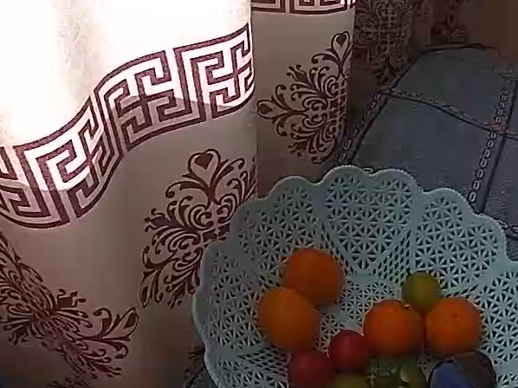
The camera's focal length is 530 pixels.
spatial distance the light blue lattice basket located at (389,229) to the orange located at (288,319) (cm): 11.3
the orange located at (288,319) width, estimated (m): 0.045
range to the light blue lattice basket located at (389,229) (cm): 37.7
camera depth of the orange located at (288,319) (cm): 32.3
